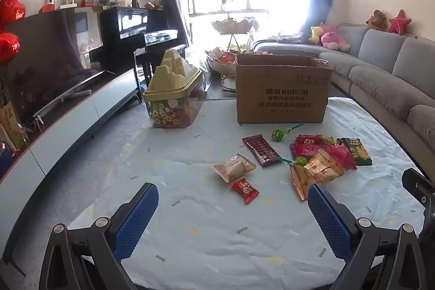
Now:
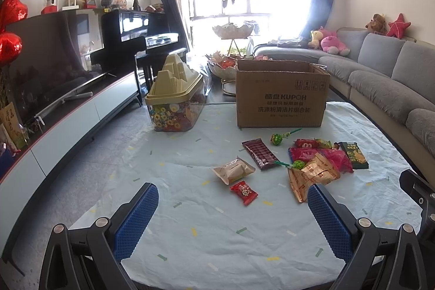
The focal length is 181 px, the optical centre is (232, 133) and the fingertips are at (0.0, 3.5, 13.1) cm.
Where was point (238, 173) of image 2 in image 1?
[238, 170]
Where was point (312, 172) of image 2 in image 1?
[315, 169]
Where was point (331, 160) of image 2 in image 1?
[334, 156]
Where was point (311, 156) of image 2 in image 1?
[313, 152]
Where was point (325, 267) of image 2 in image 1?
[328, 267]
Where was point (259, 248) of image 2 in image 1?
[260, 248]
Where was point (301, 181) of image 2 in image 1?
[303, 179]
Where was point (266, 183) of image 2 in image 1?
[268, 180]
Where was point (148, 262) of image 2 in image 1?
[146, 263]
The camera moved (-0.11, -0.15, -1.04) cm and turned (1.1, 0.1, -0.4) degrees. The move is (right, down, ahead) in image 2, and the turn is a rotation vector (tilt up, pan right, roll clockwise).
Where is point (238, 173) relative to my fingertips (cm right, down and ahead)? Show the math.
Same point in image 1: (238, 170)
Lens distortion: small
With the camera's turn undone = (238, 170) rotated by (-1.1, -0.1, 0.4) degrees = (237, 174)
Disparity in x = 237 - 238 = -1 px, too small to triangulate
Depth by eye: about 30.2 cm
Right of the camera: about 0.9 cm
Down from the camera: about 6.8 cm
Offset = (right, down, depth) - fingertips = (0.9, 6.8, 30.2) - (0.0, 3.5, 13.1) = (0.9, 3.3, 17.1) cm
Between the fingers? no
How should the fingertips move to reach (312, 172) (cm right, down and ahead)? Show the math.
Same point in image 1: (315, 169)
Lens distortion: small
With the camera's turn undone = (315, 169) rotated by (-1.1, -0.1, 0.4) degrees = (315, 173)
Disparity in x = 315 - 312 = 3 px, too small to triangulate
Depth by eye: about 26.6 cm
Right of the camera: about 12.7 cm
Down from the camera: about 6.3 cm
Offset = (right, down, depth) - fingertips = (12.7, 6.3, 26.6) - (0.0, 3.5, 13.1) = (12.7, 2.8, 13.5) cm
Between the fingers? no
